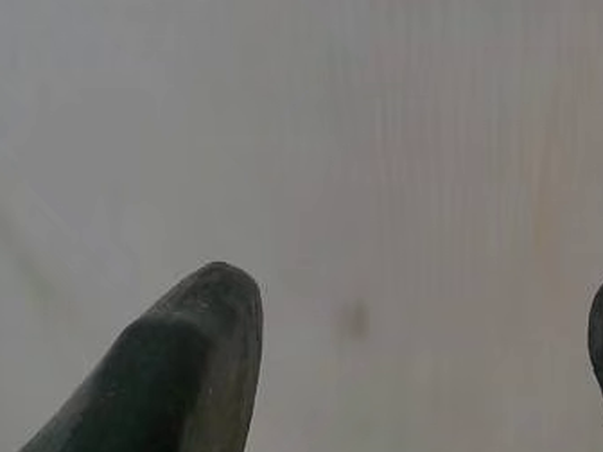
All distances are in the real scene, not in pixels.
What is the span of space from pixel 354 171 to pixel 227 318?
0.552 feet

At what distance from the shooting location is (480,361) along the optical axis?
13.03 inches

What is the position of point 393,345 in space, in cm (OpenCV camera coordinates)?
(4.3, 5.5, 33.1)

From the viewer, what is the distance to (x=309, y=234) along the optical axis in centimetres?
27.7

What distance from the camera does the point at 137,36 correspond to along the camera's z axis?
21.9cm

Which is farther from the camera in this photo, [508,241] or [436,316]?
[436,316]

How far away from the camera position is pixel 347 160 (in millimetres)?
244

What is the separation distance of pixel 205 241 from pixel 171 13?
0.103 metres

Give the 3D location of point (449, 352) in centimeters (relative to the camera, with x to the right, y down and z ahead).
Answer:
(6.8, 5.8, 32.8)

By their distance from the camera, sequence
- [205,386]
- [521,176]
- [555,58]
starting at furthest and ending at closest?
[521,176] → [555,58] → [205,386]

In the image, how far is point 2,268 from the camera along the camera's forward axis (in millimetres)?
331

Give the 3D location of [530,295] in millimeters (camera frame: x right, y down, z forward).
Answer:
(92, 28, 285)

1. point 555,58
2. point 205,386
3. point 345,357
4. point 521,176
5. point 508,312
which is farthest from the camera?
point 345,357

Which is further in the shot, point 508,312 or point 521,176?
point 508,312

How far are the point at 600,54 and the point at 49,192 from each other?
0.200m

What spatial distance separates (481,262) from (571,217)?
0.041 meters

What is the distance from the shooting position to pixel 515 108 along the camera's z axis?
0.215 meters

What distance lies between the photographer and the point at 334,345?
0.339 meters

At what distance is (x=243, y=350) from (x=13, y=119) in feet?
0.643

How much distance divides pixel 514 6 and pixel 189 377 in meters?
0.154

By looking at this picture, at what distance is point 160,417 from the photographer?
0.065 metres

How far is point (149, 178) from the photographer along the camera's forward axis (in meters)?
0.267
